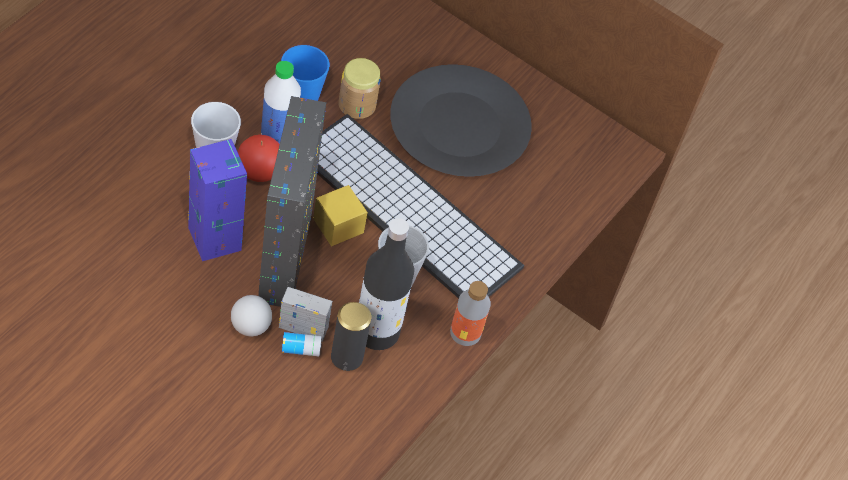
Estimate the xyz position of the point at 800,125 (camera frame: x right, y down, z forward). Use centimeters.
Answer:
(91.0, -27.7, 393.4)

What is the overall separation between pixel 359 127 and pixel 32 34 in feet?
2.033

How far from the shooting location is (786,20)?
4130 millimetres

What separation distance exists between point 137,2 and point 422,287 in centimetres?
79.4

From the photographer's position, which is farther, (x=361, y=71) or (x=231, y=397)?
(x=361, y=71)

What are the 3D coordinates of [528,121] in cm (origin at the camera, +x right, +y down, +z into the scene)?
(19.0, -21.6, 296.5)

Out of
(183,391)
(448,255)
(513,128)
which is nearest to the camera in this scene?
(183,391)

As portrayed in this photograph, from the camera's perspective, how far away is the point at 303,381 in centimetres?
261.7

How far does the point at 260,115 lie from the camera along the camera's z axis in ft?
9.558

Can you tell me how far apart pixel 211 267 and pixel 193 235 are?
0.211ft

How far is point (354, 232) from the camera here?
2777mm

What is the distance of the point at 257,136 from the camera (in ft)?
9.177

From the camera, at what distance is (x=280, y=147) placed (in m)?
2.497

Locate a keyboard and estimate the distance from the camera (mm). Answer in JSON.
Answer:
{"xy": [415, 203], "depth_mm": 2827}

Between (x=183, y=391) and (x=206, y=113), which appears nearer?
(x=183, y=391)

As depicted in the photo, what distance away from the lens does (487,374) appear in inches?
134.64

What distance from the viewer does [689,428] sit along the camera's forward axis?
3.411m

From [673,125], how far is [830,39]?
1.321 metres
